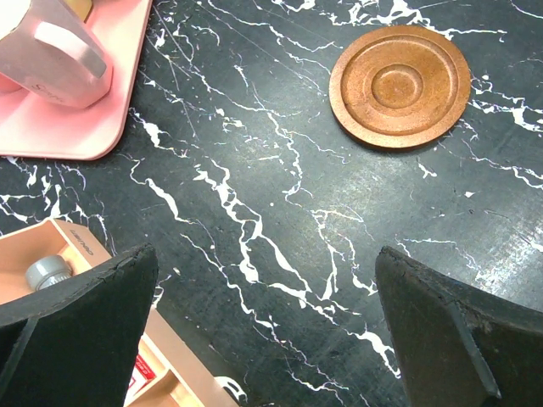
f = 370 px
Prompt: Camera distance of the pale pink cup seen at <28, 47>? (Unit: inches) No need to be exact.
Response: 11 inches

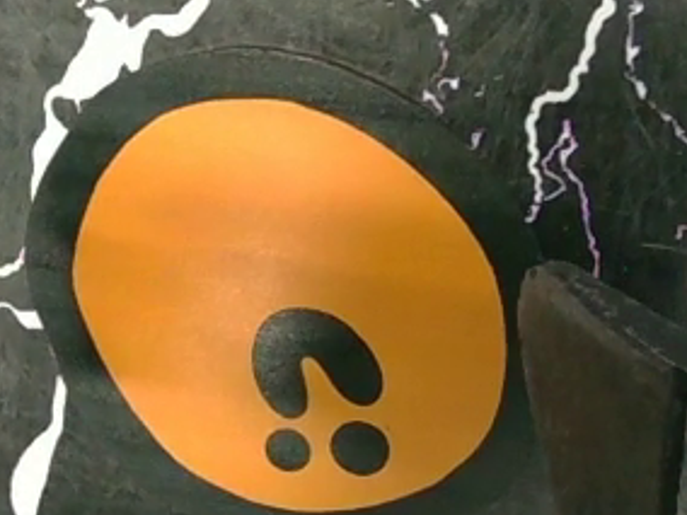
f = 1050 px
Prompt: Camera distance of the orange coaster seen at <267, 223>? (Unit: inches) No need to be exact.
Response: 7 inches

